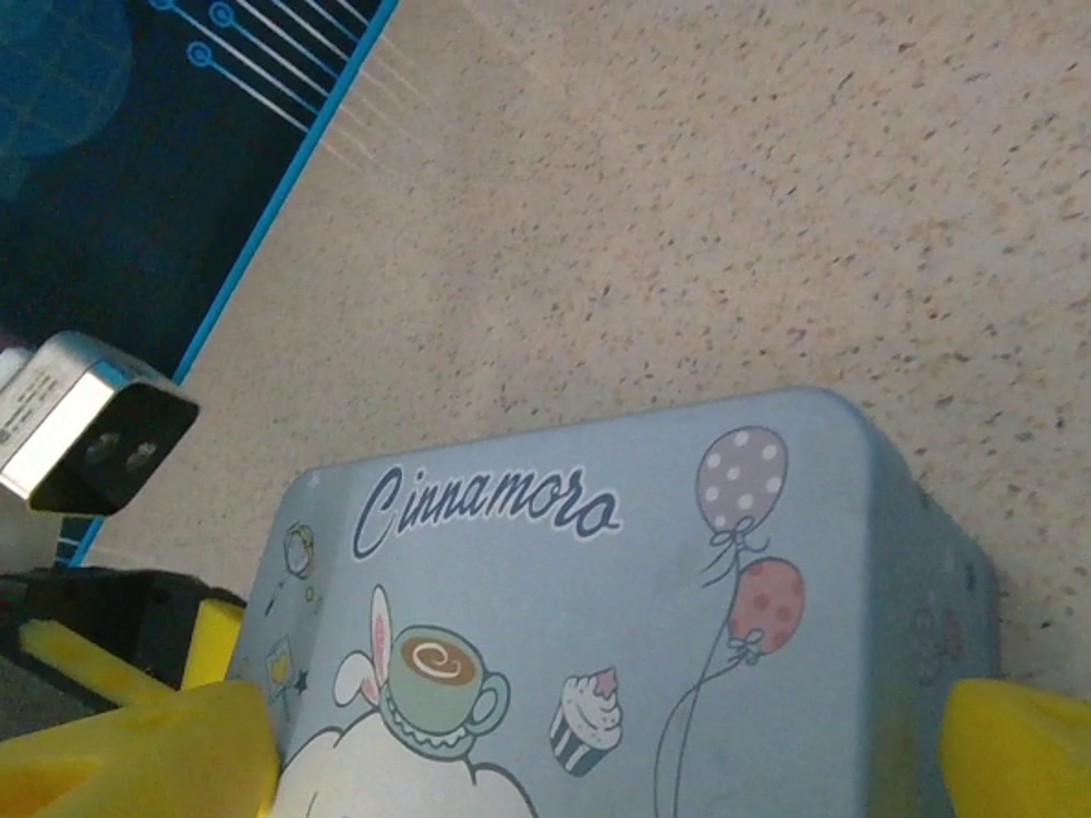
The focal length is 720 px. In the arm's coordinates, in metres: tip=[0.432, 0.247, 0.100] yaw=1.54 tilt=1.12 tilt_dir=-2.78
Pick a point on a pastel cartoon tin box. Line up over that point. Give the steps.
Pastel cartoon tin box: pixel (653, 649)
Going straight down, the gripper lands at: (657, 729)
Error right in the image ≈ 0.001 m
Error up in the image ≈ 0.011 m
Image right, in the arm's axes = (cos(yaw), sin(yaw)) = (cos(1.54), sin(1.54)) = (0.031, 1.000)
Image up, in the arm's axes = (-sin(yaw), cos(yaw)) = (-1.000, 0.031)
Move = error right × image right + error up × image up = 0.001 × (0.031, 1.000) + 0.011 × (-1.000, 0.031) = (-0.011, 0.001) m
New position = tip + move = (0.432, 0.247) + (-0.011, 0.001) = (0.421, 0.248) m
Length of the move = √((-0.011)² + 0.001²) = 0.011 m
Already lined up (within 0.02 m)? 0.011 < 0.02, so yes
